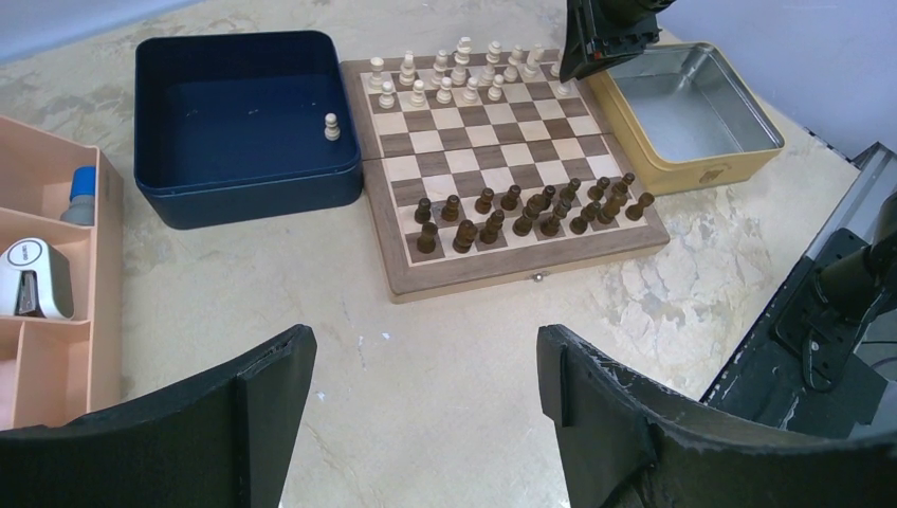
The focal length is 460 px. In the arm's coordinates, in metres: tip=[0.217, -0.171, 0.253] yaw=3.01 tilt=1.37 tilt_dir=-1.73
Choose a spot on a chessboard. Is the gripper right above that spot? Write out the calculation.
Chessboard: at (531, 140)
Where the gripper would land: (399, 446)
Error right in the picture ≈ 0.122 m
Error up in the picture ≈ 0.307 m
Picture right, in the arm's axes = (cos(yaw), sin(yaw)) = (cos(3.01), sin(3.01)) = (-0.991, 0.131)
Picture up, in the arm's axes = (-sin(yaw), cos(yaw)) = (-0.131, -0.991)
Move = error right × picture right + error up × picture up = 0.122 × (-0.991, 0.131) + 0.307 × (-0.131, -0.991) = (-0.161, -0.288) m
Target = tip + move = (0.217, -0.171) + (-0.161, -0.288) = (0.056, -0.459) m
Length of the move = √((-0.161)² + (-0.288)²) = 0.330 m
Lined up (within 0.02 m)? 0.330 ≥ 0.02, so no
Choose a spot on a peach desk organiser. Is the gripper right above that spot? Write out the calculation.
Peach desk organiser: at (60, 355)
Where the gripper would land: (399, 446)
Error right in the picture ≈ -0.245 m
Error up in the picture ≈ 0.049 m
Picture right, in the arm's axes = (cos(yaw), sin(yaw)) = (cos(3.01), sin(3.01)) = (-0.991, 0.131)
Picture up, in the arm's axes = (-sin(yaw), cos(yaw)) = (-0.131, -0.991)
Move = error right × picture right + error up × picture up = -0.245 × (-0.991, 0.131) + 0.049 × (-0.131, -0.991) = (0.236, -0.081) m
Target = tip + move = (0.217, -0.171) + (0.236, -0.081) = (0.453, -0.252) m
Length of the move = √(0.236² + (-0.081)²) = 0.250 m
Lined up (within 0.02 m)? 0.250 ≥ 0.02, so no
